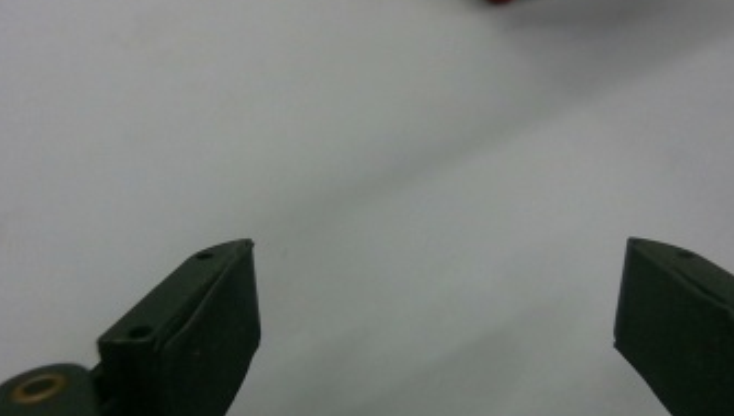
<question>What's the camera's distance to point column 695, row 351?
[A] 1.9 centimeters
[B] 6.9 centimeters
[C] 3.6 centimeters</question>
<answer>B</answer>
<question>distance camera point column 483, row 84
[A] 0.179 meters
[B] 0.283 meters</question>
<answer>A</answer>
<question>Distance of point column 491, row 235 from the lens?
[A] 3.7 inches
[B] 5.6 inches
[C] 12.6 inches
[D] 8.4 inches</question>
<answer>B</answer>
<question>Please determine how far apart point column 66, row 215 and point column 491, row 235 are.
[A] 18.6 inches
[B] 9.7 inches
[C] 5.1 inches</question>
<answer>C</answer>
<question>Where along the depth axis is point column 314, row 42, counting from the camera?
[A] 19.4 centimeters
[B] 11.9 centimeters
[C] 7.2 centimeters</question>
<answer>A</answer>
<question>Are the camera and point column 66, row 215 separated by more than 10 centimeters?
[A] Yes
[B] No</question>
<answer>A</answer>
